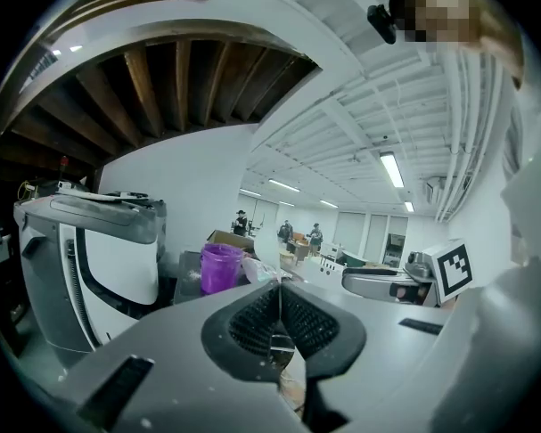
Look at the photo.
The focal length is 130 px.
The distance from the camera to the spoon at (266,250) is 0.4 ft.
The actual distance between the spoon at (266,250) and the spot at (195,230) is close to 6.2 ft.
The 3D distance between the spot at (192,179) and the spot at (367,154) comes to 8.0 ft.
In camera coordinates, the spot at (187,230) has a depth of 5.4 ft.
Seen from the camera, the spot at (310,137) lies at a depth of 6.6 ft.
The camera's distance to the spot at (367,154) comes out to 5.3 ft.
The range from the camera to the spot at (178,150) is 4.5 ft.
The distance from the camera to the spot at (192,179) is 5.1 ft.
